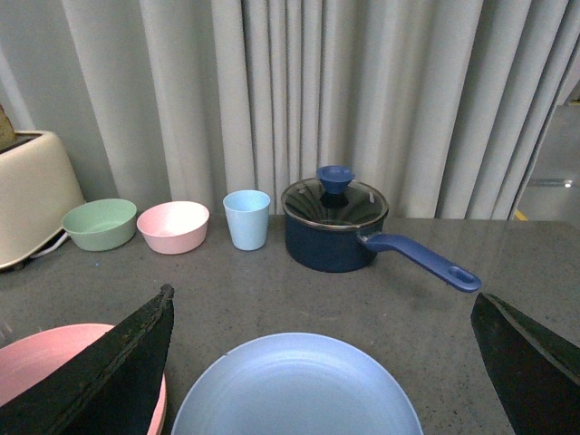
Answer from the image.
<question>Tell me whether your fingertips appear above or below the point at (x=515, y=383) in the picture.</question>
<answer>above</answer>
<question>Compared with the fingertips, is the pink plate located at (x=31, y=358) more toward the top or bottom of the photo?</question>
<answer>bottom</answer>
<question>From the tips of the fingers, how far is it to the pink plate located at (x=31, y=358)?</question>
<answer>roughly 419 millimetres</answer>
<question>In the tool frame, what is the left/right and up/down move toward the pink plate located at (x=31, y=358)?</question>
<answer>left 285 millimetres, down 248 millimetres</answer>
